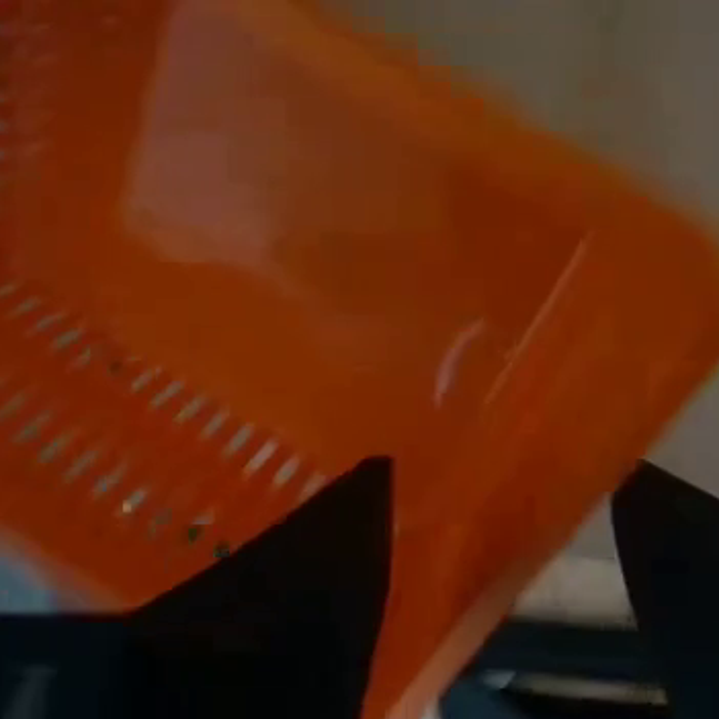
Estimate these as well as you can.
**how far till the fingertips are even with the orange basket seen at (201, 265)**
12.7 cm

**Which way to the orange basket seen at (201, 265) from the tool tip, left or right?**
Left

